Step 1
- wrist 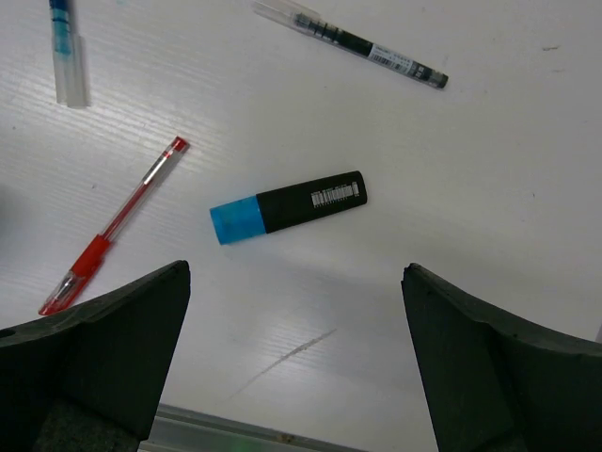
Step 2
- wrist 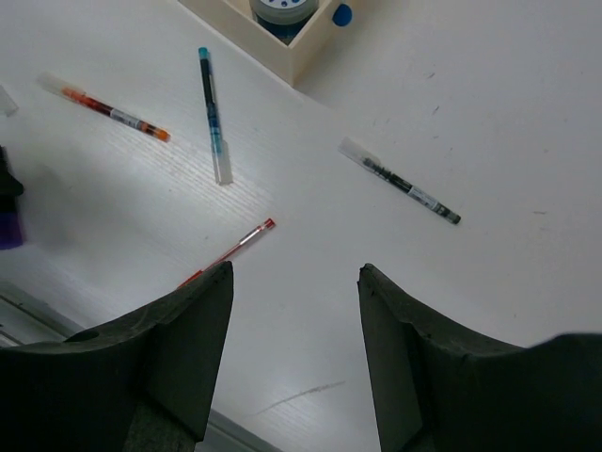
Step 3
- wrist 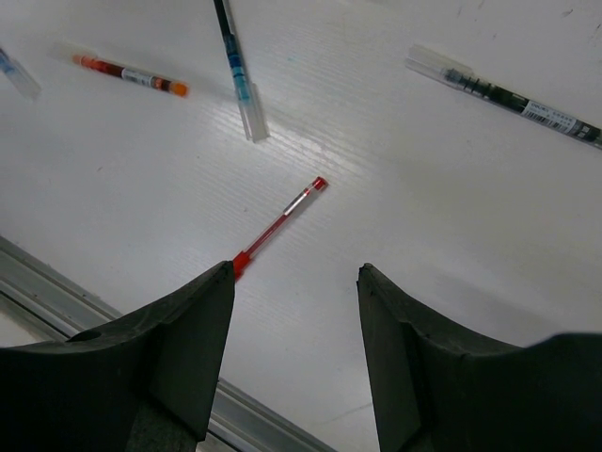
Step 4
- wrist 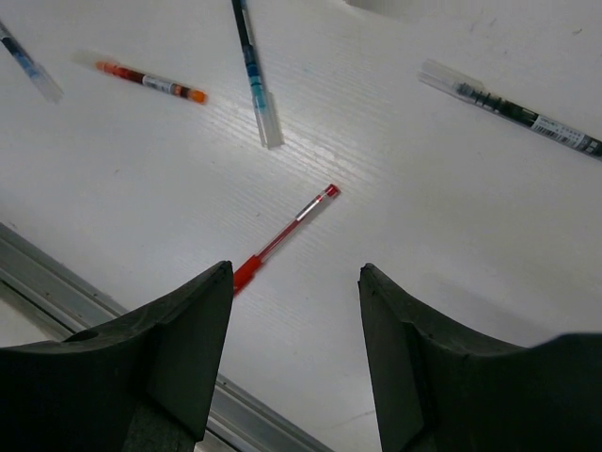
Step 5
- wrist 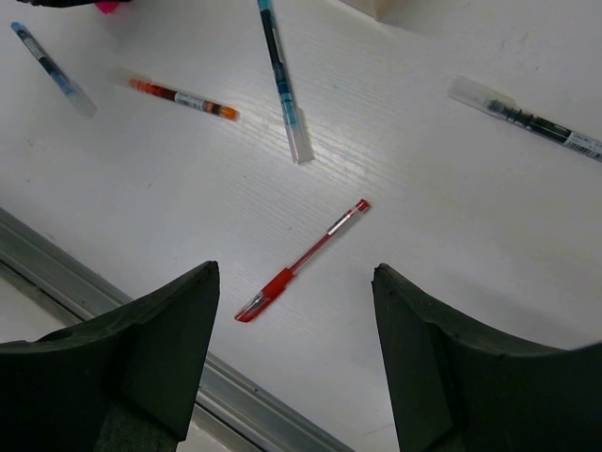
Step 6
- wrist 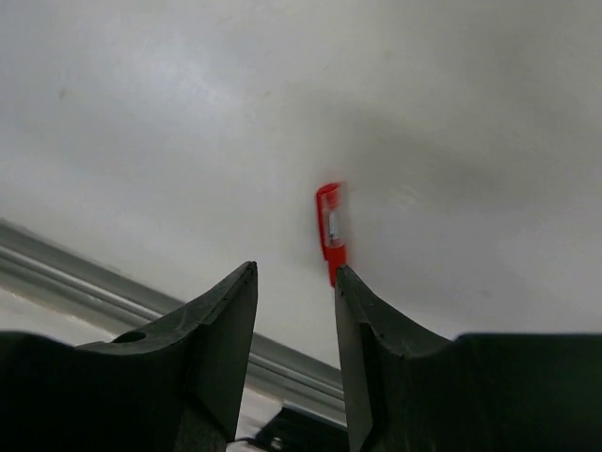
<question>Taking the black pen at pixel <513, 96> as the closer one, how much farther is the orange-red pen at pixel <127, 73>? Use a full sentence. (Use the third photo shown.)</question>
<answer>The distance from the camera to the orange-red pen at pixel <127, 73> exceeds that to the black pen at pixel <513, 96> by 72 millimetres.</answer>
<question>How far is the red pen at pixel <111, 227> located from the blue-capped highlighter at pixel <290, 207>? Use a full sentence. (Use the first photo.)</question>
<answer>Measured point to point, the red pen at pixel <111, 227> and the blue-capped highlighter at pixel <290, 207> are 121 millimetres apart.</answer>
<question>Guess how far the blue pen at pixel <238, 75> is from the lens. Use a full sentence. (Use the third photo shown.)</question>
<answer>The distance between the lens and the blue pen at pixel <238, 75> is 281 millimetres.</answer>
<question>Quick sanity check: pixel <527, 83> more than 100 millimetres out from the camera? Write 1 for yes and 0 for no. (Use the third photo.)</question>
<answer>1</answer>
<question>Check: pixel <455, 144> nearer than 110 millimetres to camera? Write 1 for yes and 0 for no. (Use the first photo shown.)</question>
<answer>0</answer>
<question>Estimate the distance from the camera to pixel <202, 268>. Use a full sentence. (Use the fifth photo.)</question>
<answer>The depth of pixel <202, 268> is 135 millimetres.</answer>
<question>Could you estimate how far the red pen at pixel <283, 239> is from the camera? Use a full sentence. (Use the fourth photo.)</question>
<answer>The picture puts the red pen at pixel <283, 239> at a depth of 293 millimetres.</answer>
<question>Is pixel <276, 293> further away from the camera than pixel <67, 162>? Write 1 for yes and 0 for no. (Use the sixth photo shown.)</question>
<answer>1</answer>
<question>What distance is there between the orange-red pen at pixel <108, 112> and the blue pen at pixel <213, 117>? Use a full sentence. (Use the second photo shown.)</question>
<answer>A string stretched from the orange-red pen at pixel <108, 112> to the blue pen at pixel <213, 117> would measure 106 millimetres.</answer>
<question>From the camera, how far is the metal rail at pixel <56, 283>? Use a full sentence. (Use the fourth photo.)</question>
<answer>The camera's distance to the metal rail at pixel <56, 283> comes out to 359 millimetres.</answer>
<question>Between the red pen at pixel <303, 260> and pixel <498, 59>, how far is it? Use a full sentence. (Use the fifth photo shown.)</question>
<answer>Measured in 3D, the distance from pixel <498, 59> to the red pen at pixel <303, 260> is 205 millimetres.</answer>
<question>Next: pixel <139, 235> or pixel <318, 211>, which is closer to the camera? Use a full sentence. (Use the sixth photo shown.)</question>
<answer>Weighing pixel <139, 235> against pixel <318, 211> for camera distance, the nearer is pixel <318, 211>.</answer>
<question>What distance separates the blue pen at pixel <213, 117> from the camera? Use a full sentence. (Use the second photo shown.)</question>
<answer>From the look of it, the blue pen at pixel <213, 117> is 369 millimetres from the camera.</answer>
